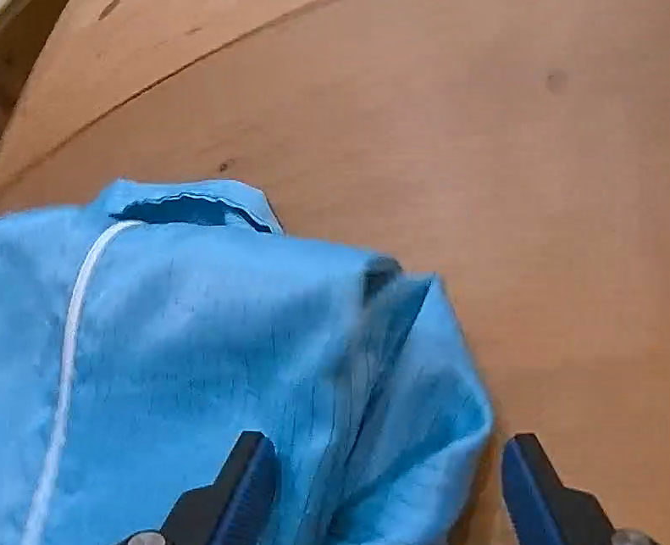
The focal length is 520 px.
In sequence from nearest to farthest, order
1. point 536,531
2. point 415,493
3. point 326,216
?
point 536,531 → point 415,493 → point 326,216

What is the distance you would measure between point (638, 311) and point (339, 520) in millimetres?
98

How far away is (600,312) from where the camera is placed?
0.427 feet

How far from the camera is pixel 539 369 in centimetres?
13.3

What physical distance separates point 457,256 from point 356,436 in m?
0.069

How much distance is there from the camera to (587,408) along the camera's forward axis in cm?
12.2

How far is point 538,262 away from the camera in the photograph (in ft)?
0.475

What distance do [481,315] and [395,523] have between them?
0.215ft

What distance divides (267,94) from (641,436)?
20.9cm

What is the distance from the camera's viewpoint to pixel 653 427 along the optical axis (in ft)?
0.365

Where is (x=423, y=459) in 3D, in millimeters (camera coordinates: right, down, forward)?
(21, 46, 119)

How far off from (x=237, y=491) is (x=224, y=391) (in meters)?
0.040

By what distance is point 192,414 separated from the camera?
13.3 centimetres

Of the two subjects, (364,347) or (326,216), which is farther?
(326,216)

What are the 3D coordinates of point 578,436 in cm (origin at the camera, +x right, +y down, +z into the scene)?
(6.4, 4.3, 12.1)

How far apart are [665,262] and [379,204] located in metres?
0.097

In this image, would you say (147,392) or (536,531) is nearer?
(536,531)

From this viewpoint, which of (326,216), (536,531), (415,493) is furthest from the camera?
(326,216)

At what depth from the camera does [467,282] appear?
0.153 meters

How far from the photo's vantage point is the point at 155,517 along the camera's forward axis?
0.125 meters

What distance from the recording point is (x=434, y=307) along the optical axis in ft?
0.433

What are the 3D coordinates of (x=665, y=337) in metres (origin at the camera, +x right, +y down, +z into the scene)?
(0.089, 0.017, 0.118)
